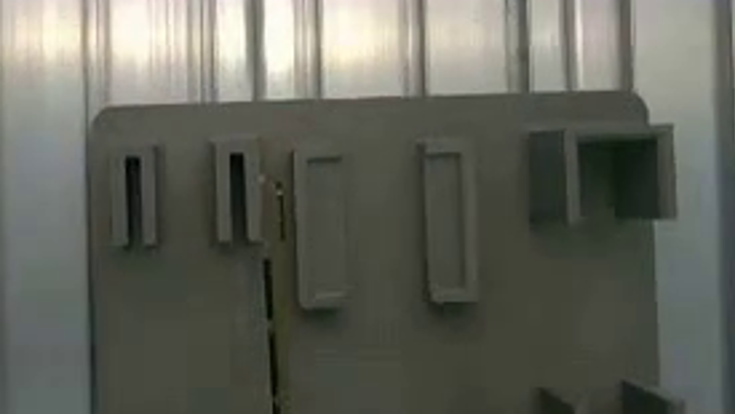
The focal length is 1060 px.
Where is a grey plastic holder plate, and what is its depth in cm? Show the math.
Location: (477, 284)
Edges: (98, 379), (656, 360)
Span in the image = sqrt((656 - 98)**2 + (379 - 360)**2) = 558 px
True span ~ 20.6 cm
Distance from the camera = focal length * true span / span in the image = 1060 * 20.6 / 558 = 39.1 cm
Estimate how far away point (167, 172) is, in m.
0.386
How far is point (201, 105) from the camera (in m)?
0.387
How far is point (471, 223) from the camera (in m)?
0.379
